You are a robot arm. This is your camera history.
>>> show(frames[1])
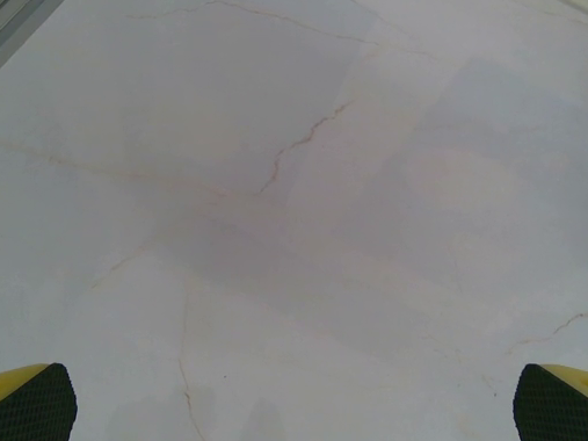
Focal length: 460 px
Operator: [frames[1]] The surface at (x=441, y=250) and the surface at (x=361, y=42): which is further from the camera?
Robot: the surface at (x=361, y=42)
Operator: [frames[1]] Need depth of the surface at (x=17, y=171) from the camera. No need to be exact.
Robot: approximately 26 centimetres
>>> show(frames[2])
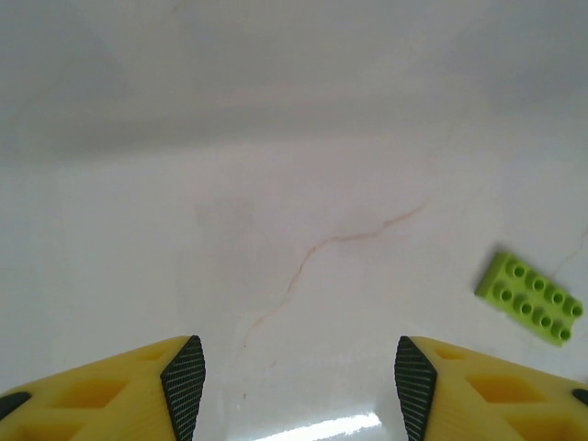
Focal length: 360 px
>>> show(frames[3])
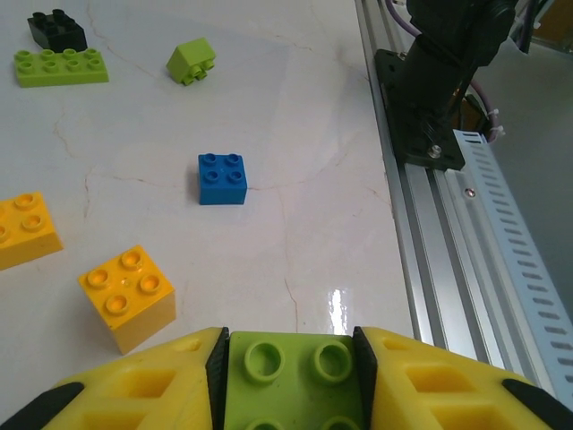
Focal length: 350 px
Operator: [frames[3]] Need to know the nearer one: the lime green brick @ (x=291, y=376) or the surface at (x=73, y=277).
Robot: the lime green brick @ (x=291, y=376)
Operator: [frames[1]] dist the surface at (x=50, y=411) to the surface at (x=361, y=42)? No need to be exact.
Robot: approximately 33 centimetres
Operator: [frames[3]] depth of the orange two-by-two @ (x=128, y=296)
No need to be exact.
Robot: approximately 16 centimetres
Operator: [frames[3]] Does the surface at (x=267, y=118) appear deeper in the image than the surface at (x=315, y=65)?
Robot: no
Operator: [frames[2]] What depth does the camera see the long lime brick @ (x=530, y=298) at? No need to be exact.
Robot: approximately 21 centimetres
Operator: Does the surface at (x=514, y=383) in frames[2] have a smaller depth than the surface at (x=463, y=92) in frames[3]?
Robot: yes
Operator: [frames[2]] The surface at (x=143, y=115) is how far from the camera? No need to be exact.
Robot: approximately 18 centimetres
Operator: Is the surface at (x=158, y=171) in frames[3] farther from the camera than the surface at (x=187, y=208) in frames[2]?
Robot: yes
